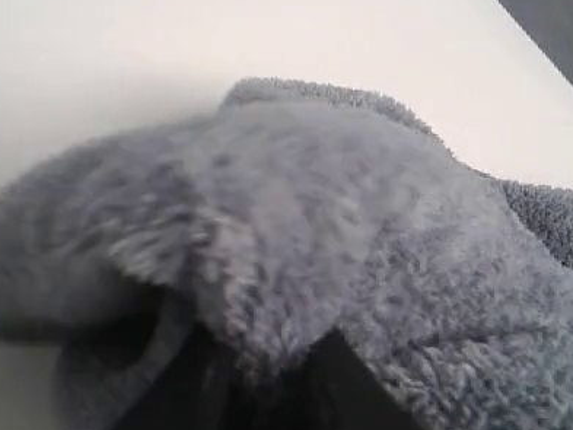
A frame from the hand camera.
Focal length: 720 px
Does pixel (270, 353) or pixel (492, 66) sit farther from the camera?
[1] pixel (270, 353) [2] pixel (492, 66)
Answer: [2]
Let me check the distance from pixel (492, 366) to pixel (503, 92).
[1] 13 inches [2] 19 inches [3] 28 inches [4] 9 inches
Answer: [4]
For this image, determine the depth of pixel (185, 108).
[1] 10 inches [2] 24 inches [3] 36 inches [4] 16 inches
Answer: [1]
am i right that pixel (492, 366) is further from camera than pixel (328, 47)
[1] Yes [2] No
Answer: [2]
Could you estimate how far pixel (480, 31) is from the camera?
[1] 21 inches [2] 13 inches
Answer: [2]
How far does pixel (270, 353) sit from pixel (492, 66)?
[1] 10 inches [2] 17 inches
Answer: [1]
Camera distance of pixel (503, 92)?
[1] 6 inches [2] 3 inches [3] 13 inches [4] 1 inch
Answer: [3]
